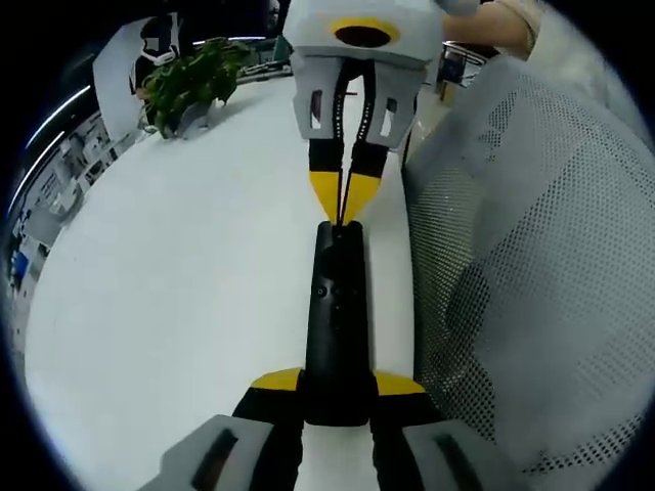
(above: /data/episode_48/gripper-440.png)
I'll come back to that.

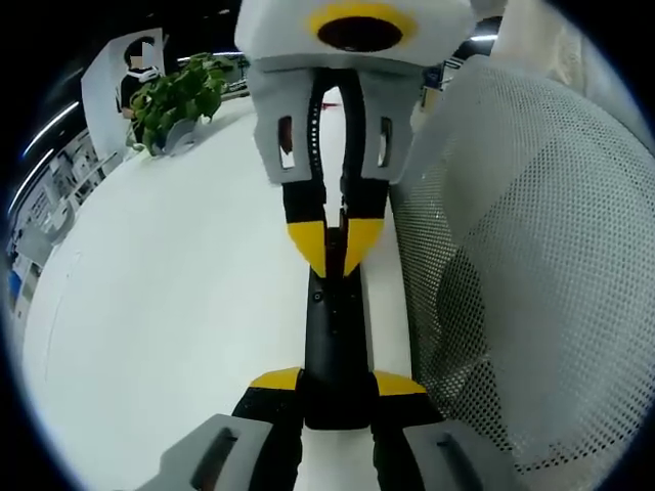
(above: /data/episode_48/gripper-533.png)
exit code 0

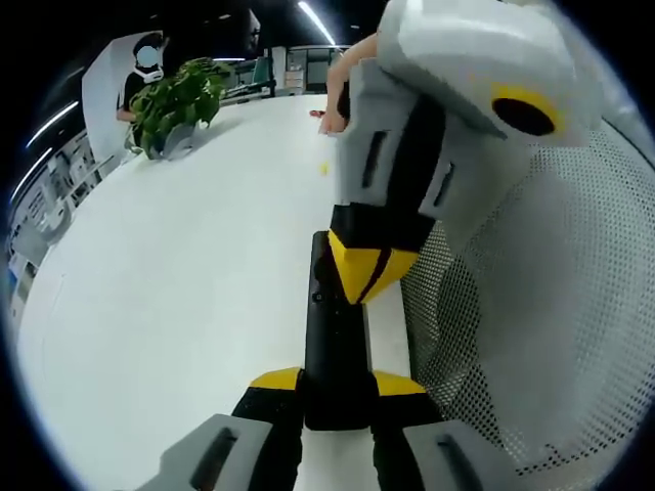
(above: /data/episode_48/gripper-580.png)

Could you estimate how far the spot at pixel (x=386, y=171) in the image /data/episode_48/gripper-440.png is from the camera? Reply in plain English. The camera sees the spot at pixel (x=386, y=171) in the image /data/episode_48/gripper-440.png at a depth of 24.5 cm.
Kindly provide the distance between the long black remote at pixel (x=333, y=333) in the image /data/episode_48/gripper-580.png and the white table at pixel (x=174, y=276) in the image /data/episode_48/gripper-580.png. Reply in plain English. A straight line from the long black remote at pixel (x=333, y=333) in the image /data/episode_48/gripper-580.png to the white table at pixel (x=174, y=276) in the image /data/episode_48/gripper-580.png would be 16.2 cm long.
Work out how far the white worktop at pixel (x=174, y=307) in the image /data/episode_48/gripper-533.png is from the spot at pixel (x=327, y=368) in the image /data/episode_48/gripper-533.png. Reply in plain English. The distance separating the white worktop at pixel (x=174, y=307) in the image /data/episode_48/gripper-533.png and the spot at pixel (x=327, y=368) in the image /data/episode_48/gripper-533.png is roughly 14.2 cm.
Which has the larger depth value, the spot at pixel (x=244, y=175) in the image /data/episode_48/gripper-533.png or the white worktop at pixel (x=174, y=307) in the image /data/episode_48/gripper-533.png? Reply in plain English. Between the spot at pixel (x=244, y=175) in the image /data/episode_48/gripper-533.png and the white worktop at pixel (x=174, y=307) in the image /data/episode_48/gripper-533.png, the object deeper in the scene is the spot at pixel (x=244, y=175) in the image /data/episode_48/gripper-533.png.
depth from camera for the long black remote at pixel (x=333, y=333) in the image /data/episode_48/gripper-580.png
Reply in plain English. Along the camera's viewing axis, the long black remote at pixel (x=333, y=333) in the image /data/episode_48/gripper-580.png is 12.2 cm out.
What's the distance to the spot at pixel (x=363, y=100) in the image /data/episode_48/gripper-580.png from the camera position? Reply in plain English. The distance from the camera to the spot at pixel (x=363, y=100) in the image /data/episode_48/gripper-580.png is 6.3 cm.
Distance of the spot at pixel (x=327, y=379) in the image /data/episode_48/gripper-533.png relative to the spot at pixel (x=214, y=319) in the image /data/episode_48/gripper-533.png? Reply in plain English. The 3D distance between the spot at pixel (x=214, y=319) in the image /data/episode_48/gripper-533.png and the spot at pixel (x=327, y=379) in the image /data/episode_48/gripper-533.png comes to 9.8 cm.
